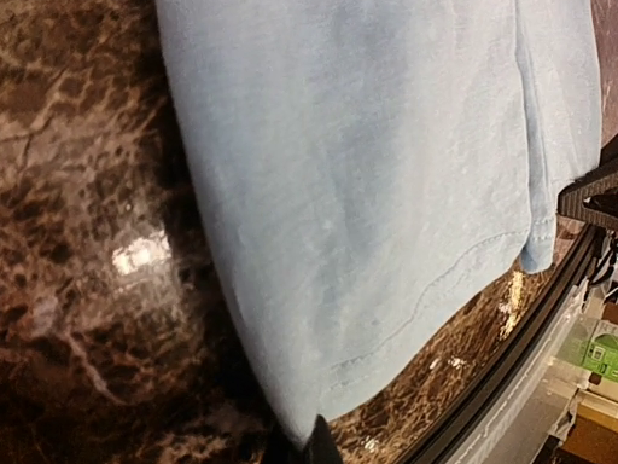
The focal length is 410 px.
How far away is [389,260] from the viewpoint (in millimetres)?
98

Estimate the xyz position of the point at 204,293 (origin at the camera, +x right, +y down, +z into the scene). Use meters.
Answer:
(-0.019, 0.011, 0.075)

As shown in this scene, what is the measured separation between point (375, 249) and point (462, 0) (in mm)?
73

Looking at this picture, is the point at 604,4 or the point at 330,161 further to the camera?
the point at 604,4

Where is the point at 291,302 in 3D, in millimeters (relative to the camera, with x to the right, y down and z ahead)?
(-3, 14, 81)

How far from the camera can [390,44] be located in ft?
0.268

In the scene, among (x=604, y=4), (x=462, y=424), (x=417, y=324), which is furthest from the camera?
(x=604, y=4)

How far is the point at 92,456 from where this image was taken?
65 millimetres

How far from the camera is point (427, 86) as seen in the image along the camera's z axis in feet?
0.302

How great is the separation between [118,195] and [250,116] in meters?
0.025

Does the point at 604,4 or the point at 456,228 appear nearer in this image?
the point at 456,228

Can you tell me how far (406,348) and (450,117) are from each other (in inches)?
2.63

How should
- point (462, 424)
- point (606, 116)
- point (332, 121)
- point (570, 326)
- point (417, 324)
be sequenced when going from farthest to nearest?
point (570, 326) → point (606, 116) → point (462, 424) → point (417, 324) → point (332, 121)

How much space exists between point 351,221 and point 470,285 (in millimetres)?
72

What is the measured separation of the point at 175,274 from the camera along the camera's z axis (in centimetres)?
7.0

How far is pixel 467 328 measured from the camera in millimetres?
164

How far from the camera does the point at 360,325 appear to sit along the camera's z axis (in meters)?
0.099

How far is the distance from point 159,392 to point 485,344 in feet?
0.542

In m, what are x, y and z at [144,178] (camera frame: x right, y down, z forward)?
(-0.026, -0.008, 0.062)

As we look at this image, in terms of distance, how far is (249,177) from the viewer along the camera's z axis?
0.069m

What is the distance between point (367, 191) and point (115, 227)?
51 mm

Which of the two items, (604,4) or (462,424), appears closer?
(462,424)

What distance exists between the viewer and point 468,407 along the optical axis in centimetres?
19.9
